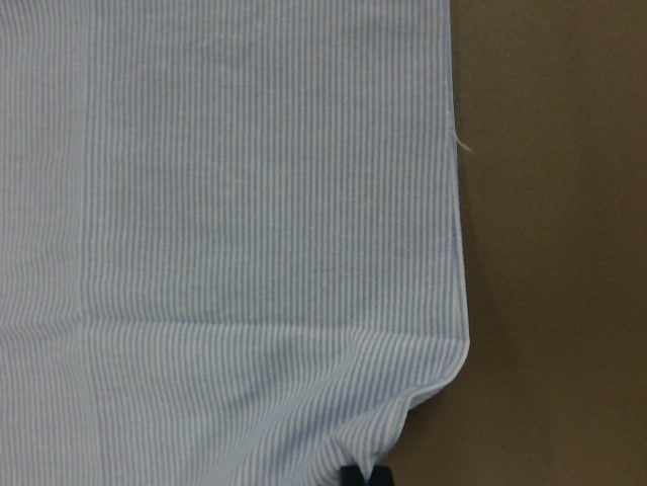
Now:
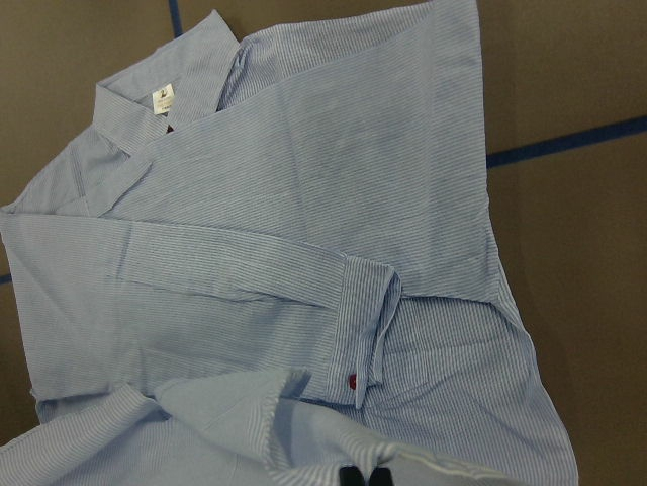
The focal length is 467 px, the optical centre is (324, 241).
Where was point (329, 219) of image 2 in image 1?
out of view
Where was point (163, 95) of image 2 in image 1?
out of view
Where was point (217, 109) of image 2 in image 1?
out of view
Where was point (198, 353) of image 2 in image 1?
out of view
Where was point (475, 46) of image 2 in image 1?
out of view
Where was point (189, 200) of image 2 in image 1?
out of view
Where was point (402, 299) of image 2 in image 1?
out of view
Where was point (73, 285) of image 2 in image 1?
out of view
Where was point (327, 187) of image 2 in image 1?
out of view
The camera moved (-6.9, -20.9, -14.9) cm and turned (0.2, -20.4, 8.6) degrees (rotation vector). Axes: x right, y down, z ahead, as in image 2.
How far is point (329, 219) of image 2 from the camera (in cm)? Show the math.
Same point in image 1: out of view, so can't triangulate
Depth ≈ 37.7 cm
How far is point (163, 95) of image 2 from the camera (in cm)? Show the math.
Same point in image 1: out of view, so can't triangulate
Depth ≈ 45.2 cm
